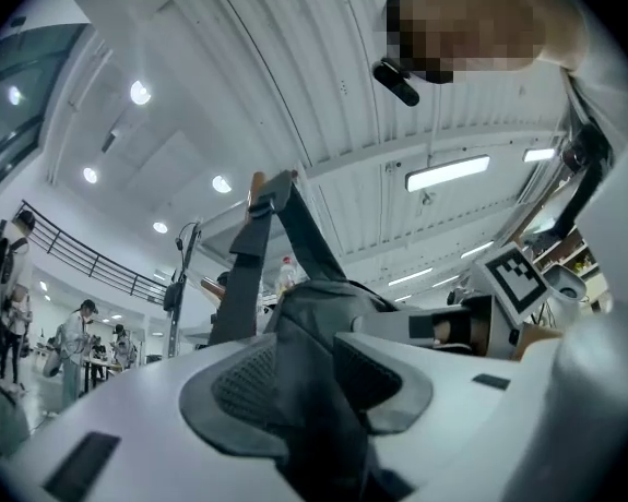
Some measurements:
distance camera the spot at x=240, y=144
1) 3.9 ft 2) 18.7 ft 3) 8.6 ft
Answer: 1) 3.9 ft
Let me know the depth of the spot at x=326, y=202.
1) 6.5 ft 2) 2.3 ft 3) 1.3 ft 4) 3.8 ft
Answer: 1) 6.5 ft
What is the Euclidean distance between the spot at x=240, y=144 and the spot at x=370, y=188?
1) 4.9 ft 2) 7.6 ft 3) 11.8 ft
Answer: 1) 4.9 ft
The spot at x=184, y=336 and the spot at x=284, y=129: which one is nearer to the camera?
1) the spot at x=184, y=336 2) the spot at x=284, y=129
Answer: 1) the spot at x=184, y=336
From where the camera stands, is the spot at x=370, y=188 or the spot at x=343, y=250 closer?
1) the spot at x=343, y=250 2) the spot at x=370, y=188
Answer: 2) the spot at x=370, y=188
